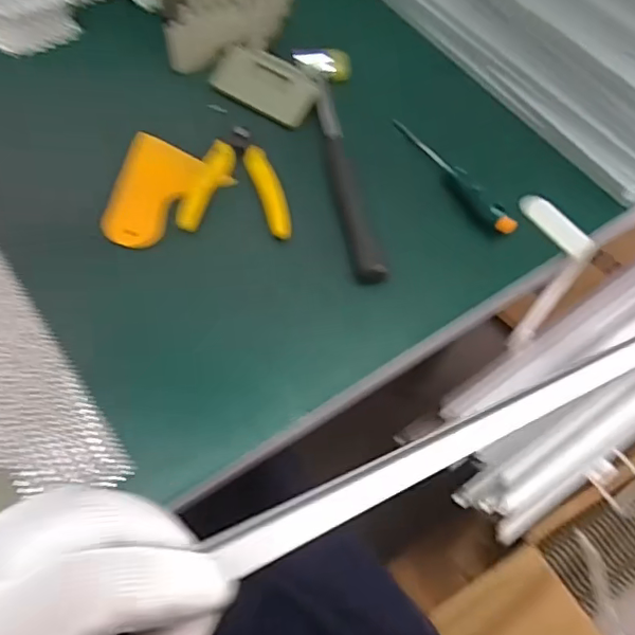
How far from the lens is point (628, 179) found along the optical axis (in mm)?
493

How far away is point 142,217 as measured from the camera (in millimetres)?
451

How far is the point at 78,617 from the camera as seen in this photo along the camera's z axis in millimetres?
148

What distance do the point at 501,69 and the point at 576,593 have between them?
522 millimetres

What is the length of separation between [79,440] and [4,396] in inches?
2.30

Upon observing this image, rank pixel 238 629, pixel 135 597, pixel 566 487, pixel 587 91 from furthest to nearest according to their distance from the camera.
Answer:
pixel 566 487, pixel 587 91, pixel 238 629, pixel 135 597

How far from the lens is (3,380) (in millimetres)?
379

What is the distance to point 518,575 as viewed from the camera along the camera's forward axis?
56.3 cm

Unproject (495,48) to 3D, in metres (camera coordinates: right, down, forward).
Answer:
(0.161, -0.243, 0.539)

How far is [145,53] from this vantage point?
54.4 centimetres

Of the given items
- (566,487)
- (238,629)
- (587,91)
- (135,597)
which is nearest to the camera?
(135,597)

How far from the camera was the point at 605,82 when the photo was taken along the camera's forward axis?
0.48 m

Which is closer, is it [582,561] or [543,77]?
[543,77]

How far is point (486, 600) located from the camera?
55.7 cm

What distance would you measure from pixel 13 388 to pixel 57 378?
0.03 meters

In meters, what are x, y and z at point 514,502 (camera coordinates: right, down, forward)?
(0.181, 0.169, 0.548)

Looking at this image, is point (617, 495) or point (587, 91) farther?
point (617, 495)

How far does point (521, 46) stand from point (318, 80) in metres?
0.18

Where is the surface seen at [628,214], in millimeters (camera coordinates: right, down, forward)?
(260, -86, 502)

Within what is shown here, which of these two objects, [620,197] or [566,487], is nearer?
[620,197]

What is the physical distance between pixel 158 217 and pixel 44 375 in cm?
14.3

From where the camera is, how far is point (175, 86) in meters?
0.53

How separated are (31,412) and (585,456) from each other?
0.49m
